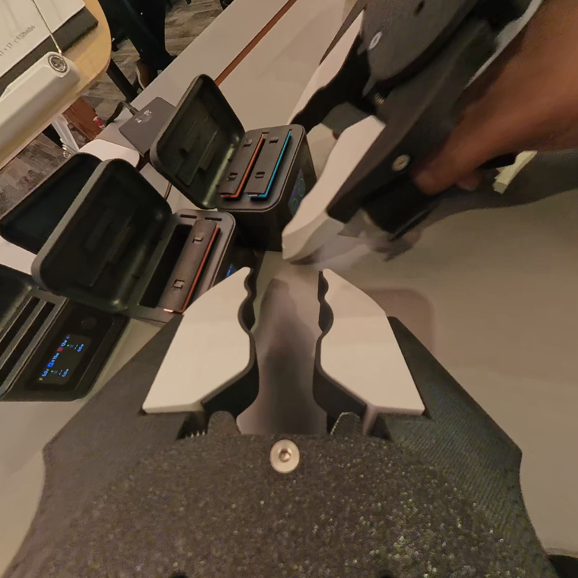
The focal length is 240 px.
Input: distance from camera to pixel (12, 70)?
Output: 7.6 inches
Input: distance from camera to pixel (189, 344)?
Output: 3.1 inches
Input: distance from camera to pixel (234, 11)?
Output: 17.1 inches
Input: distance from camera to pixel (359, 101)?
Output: 5.9 inches
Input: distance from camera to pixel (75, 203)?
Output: 4.4 inches
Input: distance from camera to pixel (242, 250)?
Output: 6.2 inches
